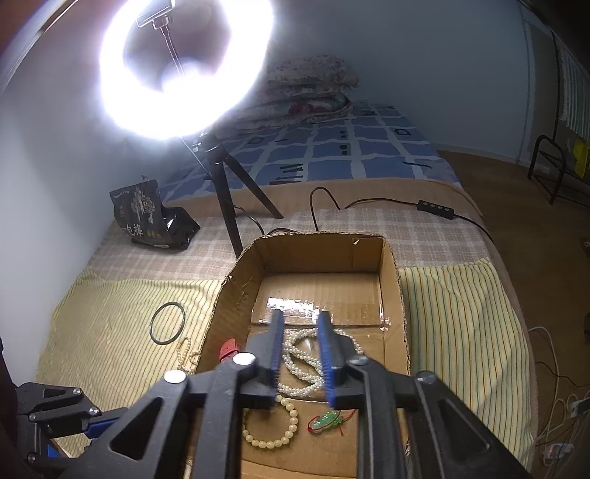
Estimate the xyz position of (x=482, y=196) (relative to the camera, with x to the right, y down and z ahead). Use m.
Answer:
(0.976, -0.315, 0.871)

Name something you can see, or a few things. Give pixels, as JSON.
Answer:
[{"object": "pearl strand", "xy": [306, 365]}]

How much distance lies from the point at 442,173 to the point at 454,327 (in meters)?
0.425

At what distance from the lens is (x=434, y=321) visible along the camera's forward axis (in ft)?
0.714

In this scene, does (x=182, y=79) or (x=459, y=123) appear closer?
(x=182, y=79)

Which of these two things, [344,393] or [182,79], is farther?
[182,79]

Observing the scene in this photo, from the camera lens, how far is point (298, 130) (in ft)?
2.770

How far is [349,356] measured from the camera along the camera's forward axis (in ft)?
0.269

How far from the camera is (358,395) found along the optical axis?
0.213 feet

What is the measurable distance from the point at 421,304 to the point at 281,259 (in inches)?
7.25

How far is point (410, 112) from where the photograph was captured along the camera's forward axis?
113.5 cm

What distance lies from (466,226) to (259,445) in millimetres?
425

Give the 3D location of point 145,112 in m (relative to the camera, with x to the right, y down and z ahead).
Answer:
(-0.221, -0.209, 0.226)

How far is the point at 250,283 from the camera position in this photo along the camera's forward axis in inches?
11.02

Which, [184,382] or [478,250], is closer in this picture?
[184,382]

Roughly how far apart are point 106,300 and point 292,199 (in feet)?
1.487

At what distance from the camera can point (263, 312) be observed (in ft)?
0.883

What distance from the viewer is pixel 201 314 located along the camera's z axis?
11.40 inches
